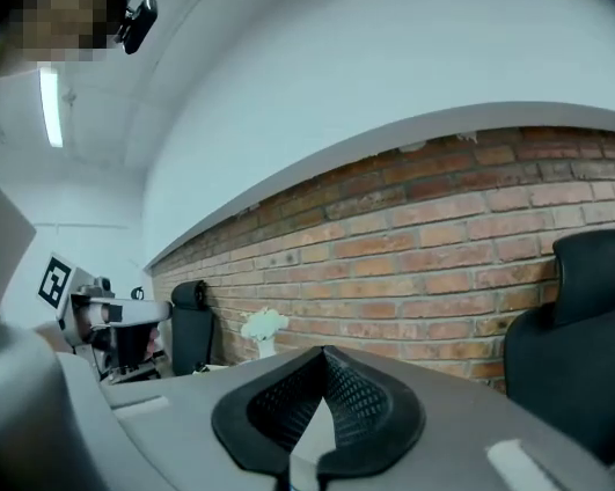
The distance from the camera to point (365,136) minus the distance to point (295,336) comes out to -23.2 centimeters.
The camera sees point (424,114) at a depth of 25.6 centimeters.
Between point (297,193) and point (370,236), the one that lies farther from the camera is point (297,193).
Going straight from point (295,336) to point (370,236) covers 42.4 centimeters.
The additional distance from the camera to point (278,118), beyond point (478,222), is 18.4 centimeters.
